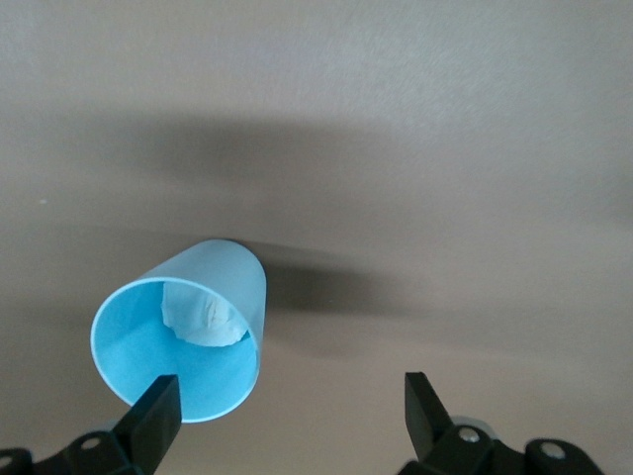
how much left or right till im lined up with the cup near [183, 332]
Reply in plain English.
That's 70 millimeters to the left.

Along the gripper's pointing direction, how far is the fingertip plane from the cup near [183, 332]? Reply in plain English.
Around 67 millimeters forward.

